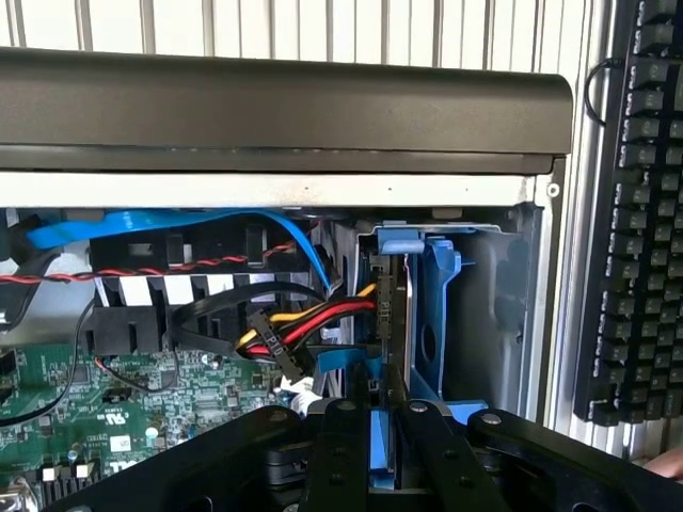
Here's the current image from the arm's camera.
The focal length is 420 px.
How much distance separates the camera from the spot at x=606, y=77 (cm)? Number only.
32.1

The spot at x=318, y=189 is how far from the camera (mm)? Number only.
138

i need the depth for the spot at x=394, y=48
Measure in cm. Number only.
30.0

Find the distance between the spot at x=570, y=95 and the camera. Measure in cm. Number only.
14.6

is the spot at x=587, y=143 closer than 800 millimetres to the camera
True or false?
true

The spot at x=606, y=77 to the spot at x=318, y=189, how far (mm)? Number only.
305

